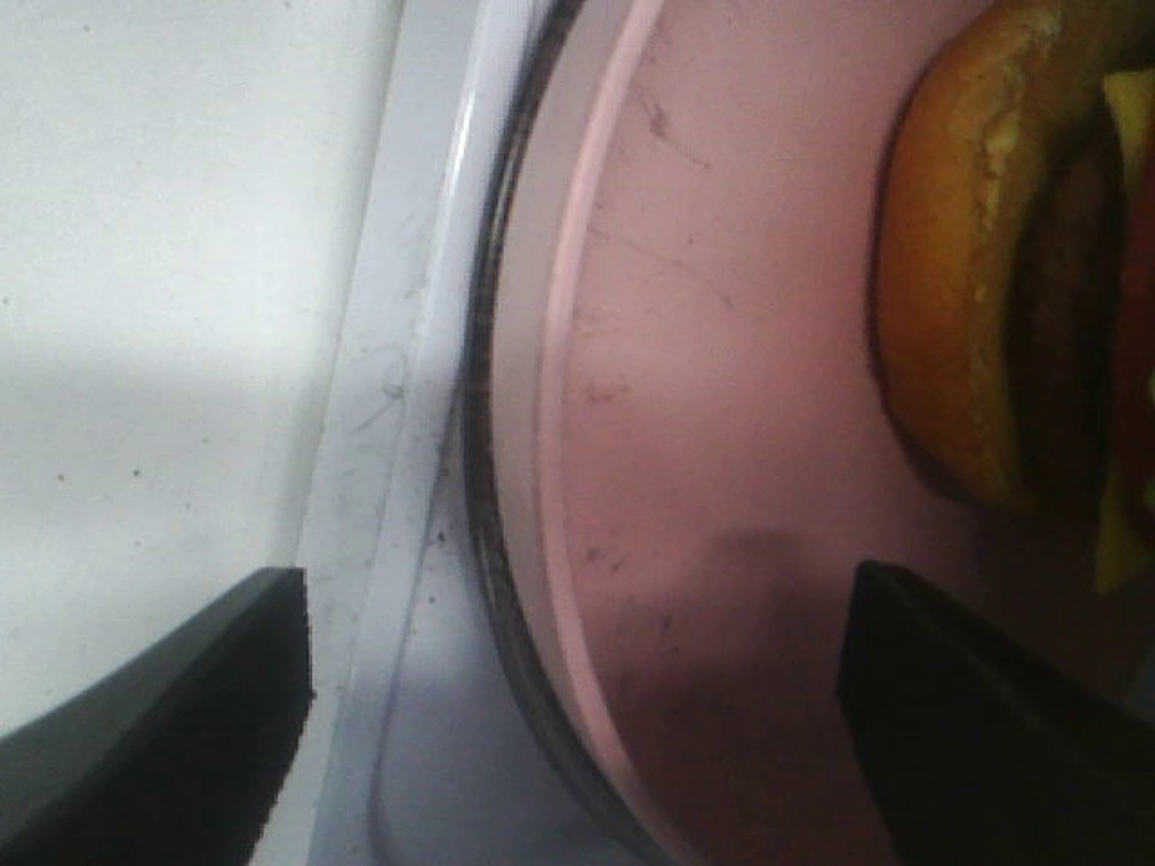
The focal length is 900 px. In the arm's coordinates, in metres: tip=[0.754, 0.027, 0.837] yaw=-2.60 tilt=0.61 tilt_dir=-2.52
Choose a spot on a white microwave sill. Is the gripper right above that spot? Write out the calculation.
White microwave sill: pixel (406, 450)
Where the gripper would land: (479, 555)
Offset right in the image ≈ -0.010 m
Offset up in the image ≈ 0.019 m
Image right, in the arm's axes = (cos(yaw), sin(yaw)) = (cos(-2.60), sin(-2.60)) = (-0.857, -0.516)
Image up, in the arm's axes = (-sin(yaw), cos(yaw)) = (0.516, -0.857)
Move = offset right × image right + offset up × image up = -0.010 × (-0.857, -0.516) + 0.019 × (0.516, -0.857) = (0.018, -0.011) m
Target = tip + move = (0.754, 0.027) + (0.018, -0.011) = (0.772, 0.016) m
Length of the move = √(0.018² + (-0.011)²) = 0.021 m
Lined up (within 0.02 m)? 0.021 ≥ 0.02, so no
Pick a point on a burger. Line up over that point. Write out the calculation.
Burger: pixel (1011, 269)
Where the gripper would land: (479, 555)
Offset right in the image ≈ 0.085 m
Offset up in the image ≈ 0.042 m
Image right, in the arm's axes = (cos(yaw), sin(yaw)) = (cos(-2.60), sin(-2.60)) = (-0.857, -0.516)
Image up, in the arm's axes = (-sin(yaw), cos(yaw)) = (0.516, -0.857)
Move = offset right × image right + offset up × image up = 0.085 × (-0.857, -0.516) + 0.042 × (0.516, -0.857) = (-0.051, -0.080) m
Target = tip + move = (0.754, 0.027) + (-0.051, -0.080) = (0.703, -0.053) m
Length of the move = √((-0.051)² + (-0.080)²) = 0.095 m
Lined up already (within 0.02 m)? 0.095 ≥ 0.02, so no
